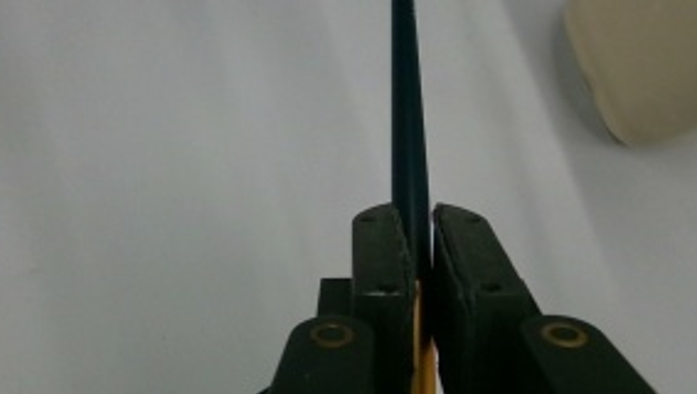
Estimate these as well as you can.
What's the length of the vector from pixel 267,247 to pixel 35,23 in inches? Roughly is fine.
About 5 in

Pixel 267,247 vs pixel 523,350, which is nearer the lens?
Pixel 523,350

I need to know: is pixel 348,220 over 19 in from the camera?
No

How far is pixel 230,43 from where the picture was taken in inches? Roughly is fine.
About 9 in

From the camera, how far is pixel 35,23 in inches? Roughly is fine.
About 8 in

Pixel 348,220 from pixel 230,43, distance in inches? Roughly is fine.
About 3 in

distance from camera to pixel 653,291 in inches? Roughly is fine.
About 8 in

